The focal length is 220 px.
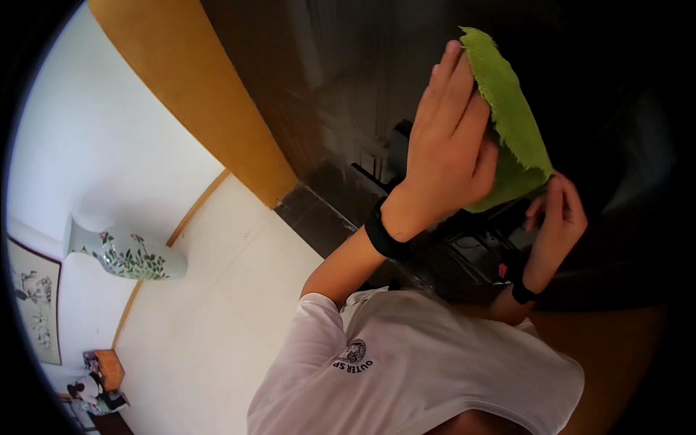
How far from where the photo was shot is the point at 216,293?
1741mm

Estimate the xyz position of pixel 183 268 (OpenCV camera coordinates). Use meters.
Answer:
(-1.565, 0.486, 1.662)

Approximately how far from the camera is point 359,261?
0.281 meters

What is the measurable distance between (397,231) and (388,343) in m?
0.145

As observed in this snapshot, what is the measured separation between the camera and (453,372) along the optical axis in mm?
169

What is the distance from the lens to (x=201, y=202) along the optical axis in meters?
1.968

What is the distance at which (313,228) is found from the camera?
5.619 feet

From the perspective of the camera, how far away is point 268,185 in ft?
4.940

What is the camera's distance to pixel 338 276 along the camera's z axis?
0.976 ft

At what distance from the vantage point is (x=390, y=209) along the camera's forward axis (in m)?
0.243

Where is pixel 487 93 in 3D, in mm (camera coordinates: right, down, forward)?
(102, -91, 120)

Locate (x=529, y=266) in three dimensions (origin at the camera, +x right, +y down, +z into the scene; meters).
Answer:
(0.259, 0.070, 0.233)

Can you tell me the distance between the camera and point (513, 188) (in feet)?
0.696

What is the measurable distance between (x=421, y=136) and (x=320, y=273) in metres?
0.238
